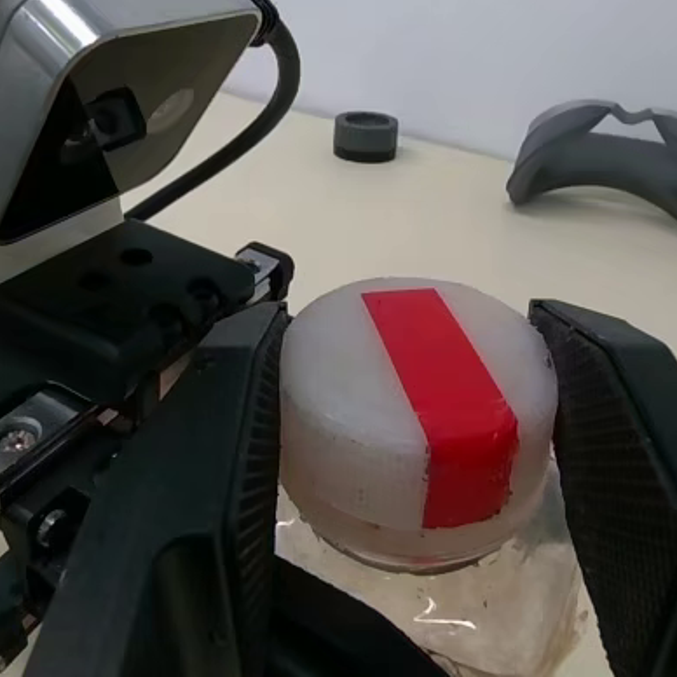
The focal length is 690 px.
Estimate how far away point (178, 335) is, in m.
0.128
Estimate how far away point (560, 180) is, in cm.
58.8
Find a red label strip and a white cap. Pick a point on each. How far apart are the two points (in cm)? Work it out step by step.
Red label strip: pixel (465, 416), depth ≈ 8.0 cm
White cap: pixel (419, 384), depth ≈ 8.5 cm
Offset in the image plane ≈ 0.5 cm
Depth offset = 8.5 − 8.0 = 0.5 cm
Straight-line distance = √(offset in the image plane² + depth offset²) = √(0.5² + 0.5²) = 0.7 cm
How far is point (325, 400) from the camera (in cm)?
8.5
